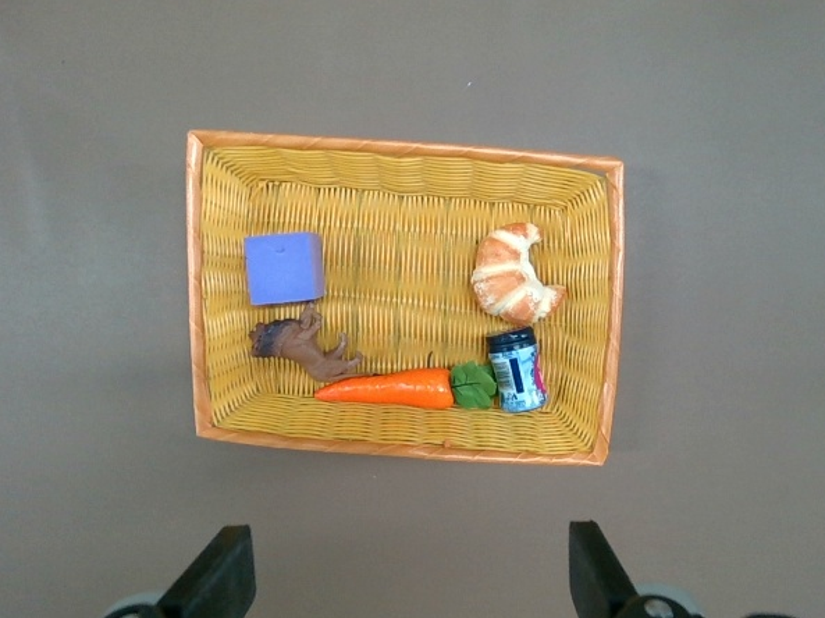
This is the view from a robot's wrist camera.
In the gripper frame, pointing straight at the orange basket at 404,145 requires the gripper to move up.
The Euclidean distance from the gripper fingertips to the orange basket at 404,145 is 38 centimetres.
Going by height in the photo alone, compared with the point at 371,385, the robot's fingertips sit lower.
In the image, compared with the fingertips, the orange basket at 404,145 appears higher.
